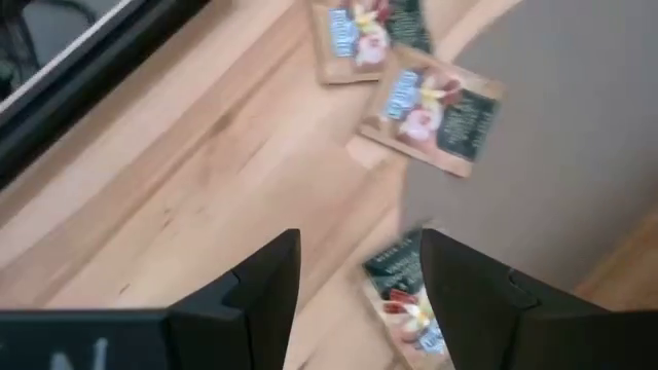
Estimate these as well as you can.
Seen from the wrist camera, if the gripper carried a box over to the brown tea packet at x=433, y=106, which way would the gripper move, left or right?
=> right
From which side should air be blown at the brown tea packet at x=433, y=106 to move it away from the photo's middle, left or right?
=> left
